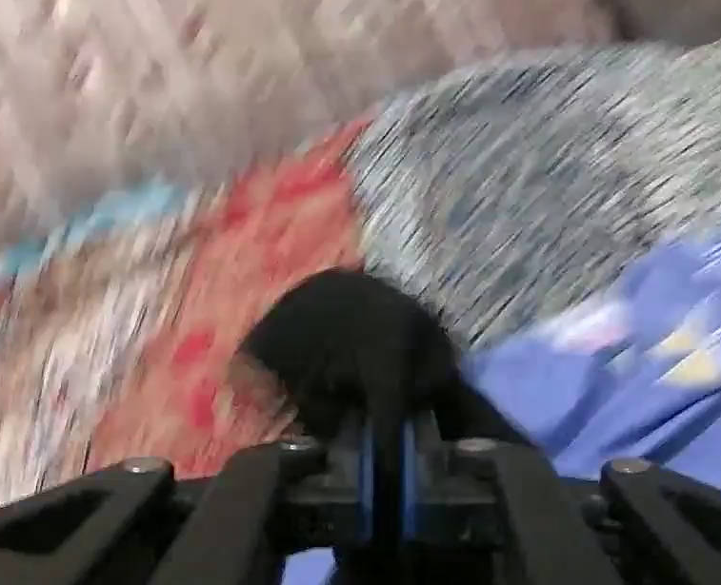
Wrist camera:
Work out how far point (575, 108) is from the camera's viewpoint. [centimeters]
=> It's about 76.5 centimeters away.
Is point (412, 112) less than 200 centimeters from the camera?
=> Yep.
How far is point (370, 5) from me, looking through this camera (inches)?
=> Maybe 44.7 inches.
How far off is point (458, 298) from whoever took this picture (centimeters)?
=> It's roughly 64.3 centimeters from the lens.
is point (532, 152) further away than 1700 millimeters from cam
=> Nope.
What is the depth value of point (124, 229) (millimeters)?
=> Roughly 1096 millimeters from the viewpoint.
